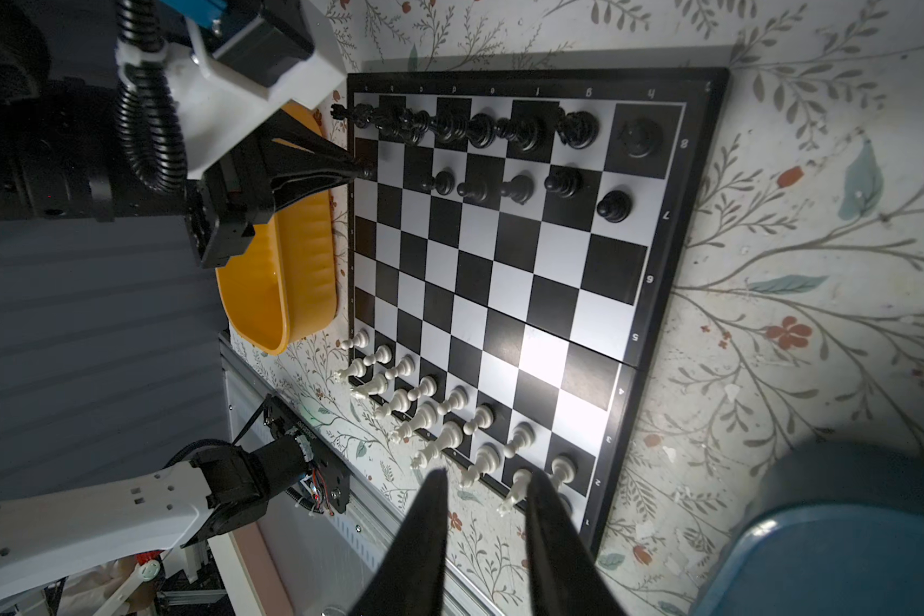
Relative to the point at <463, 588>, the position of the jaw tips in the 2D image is higher.
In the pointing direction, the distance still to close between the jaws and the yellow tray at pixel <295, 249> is 26 centimetres.
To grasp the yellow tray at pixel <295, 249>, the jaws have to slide left.
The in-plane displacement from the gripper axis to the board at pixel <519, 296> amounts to 2 centimetres right and 3 centimetres down.
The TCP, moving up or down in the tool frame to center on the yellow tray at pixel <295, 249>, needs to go 4 centimetres down.
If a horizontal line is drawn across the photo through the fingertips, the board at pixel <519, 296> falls above it.
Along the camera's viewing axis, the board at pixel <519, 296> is 24 centimetres out.
